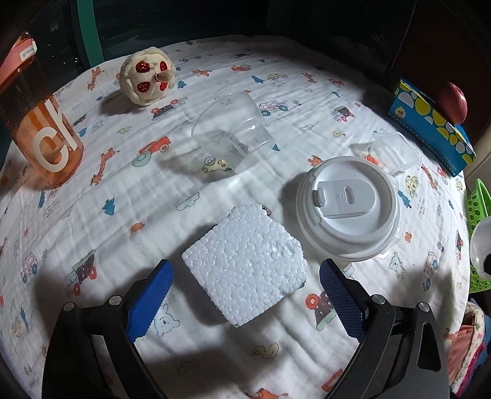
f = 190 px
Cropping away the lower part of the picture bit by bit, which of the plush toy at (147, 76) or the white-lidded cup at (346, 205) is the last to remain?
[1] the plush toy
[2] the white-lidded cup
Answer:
[1] the plush toy
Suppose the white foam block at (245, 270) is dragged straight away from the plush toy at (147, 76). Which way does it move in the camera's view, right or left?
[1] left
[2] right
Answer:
[2] right
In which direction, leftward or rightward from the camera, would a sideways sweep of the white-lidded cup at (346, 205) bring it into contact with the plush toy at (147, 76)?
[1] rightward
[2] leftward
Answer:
[2] leftward
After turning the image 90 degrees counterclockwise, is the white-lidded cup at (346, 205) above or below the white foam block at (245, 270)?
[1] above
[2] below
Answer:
[1] above
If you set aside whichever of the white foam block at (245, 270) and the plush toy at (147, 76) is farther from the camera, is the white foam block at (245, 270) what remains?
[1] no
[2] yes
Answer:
[2] yes
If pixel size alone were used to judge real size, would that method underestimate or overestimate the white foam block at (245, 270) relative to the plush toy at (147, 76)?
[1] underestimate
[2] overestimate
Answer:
[2] overestimate
